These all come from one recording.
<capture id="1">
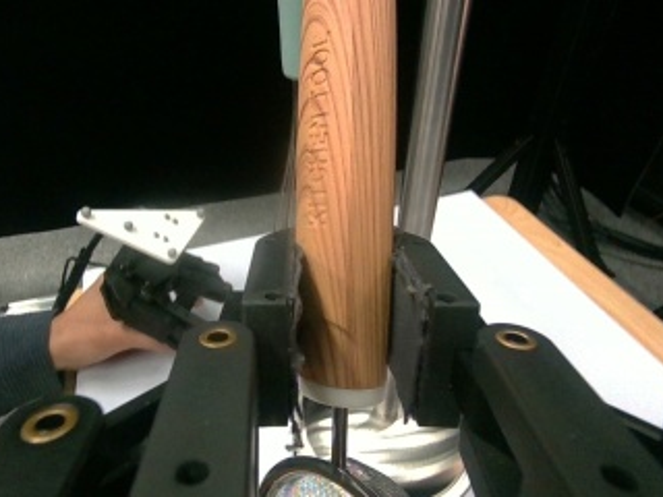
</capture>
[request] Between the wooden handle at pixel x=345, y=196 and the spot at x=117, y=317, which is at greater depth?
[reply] The spot at x=117, y=317
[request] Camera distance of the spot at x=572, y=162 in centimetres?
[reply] 150.8 cm
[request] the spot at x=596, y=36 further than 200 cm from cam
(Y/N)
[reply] N
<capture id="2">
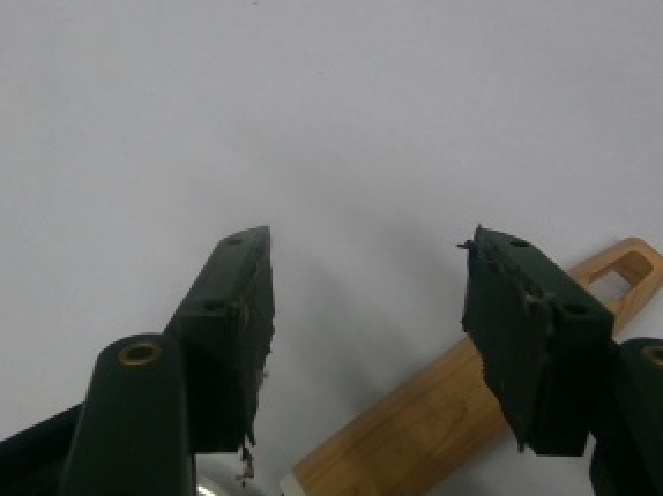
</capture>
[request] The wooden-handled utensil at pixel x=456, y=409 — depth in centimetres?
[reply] 11.7 cm
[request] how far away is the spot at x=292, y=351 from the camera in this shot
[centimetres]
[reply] 14.5 cm
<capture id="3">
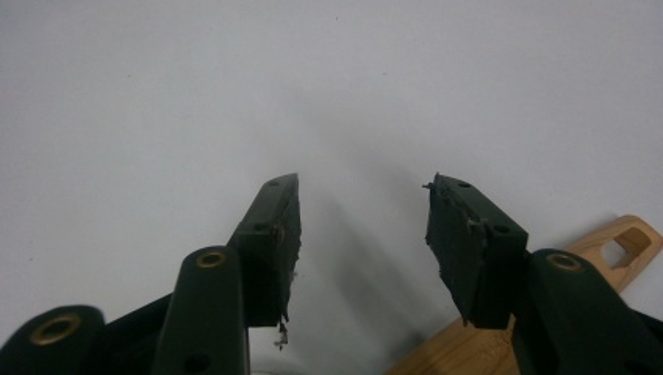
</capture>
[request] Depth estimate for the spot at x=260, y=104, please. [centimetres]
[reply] 17.2 cm
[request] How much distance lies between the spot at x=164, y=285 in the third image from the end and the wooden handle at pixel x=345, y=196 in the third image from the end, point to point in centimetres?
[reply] 29.3 cm
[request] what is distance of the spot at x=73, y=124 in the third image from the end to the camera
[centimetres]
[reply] 109.2 cm
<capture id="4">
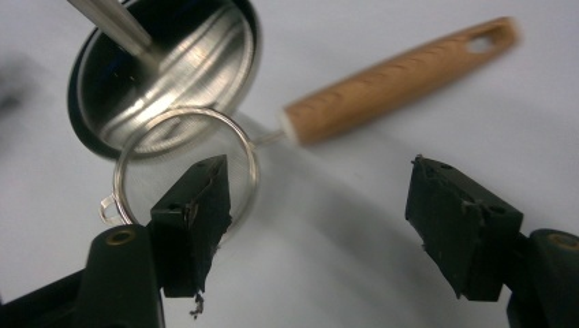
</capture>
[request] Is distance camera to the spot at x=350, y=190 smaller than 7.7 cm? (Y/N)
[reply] N
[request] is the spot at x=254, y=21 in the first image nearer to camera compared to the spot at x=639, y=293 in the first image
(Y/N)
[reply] Y
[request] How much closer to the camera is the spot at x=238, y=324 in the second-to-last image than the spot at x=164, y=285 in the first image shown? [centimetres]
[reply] 29.6 cm
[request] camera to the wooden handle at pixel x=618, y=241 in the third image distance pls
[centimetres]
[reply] 13.0 cm
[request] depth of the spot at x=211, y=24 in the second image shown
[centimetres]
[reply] 20.7 cm
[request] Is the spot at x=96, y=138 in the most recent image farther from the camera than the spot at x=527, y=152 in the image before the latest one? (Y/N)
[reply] Y
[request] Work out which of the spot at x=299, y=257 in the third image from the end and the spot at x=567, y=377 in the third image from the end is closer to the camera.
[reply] The spot at x=567, y=377 in the third image from the end
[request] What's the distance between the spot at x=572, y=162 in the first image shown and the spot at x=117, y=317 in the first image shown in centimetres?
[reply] 153.5 cm
